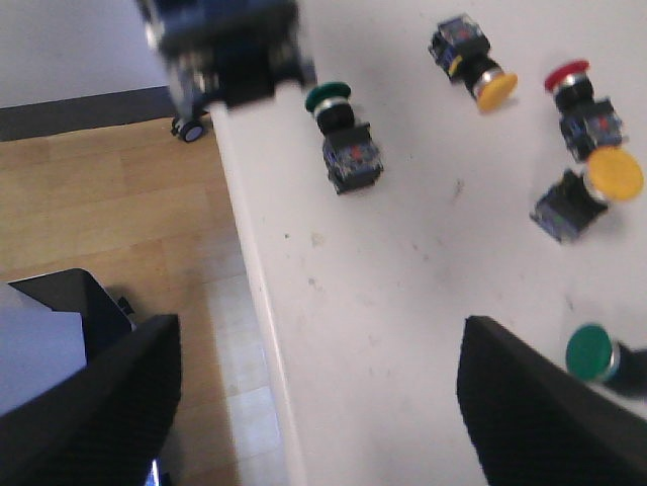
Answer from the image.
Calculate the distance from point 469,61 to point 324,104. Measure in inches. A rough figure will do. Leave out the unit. 6
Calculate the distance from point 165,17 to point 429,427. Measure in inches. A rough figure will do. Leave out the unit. 11
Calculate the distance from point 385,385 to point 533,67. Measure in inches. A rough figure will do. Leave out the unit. 12
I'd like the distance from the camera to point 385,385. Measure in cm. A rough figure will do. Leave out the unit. 34
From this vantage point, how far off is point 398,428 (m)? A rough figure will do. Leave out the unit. 0.33
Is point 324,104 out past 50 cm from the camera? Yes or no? no
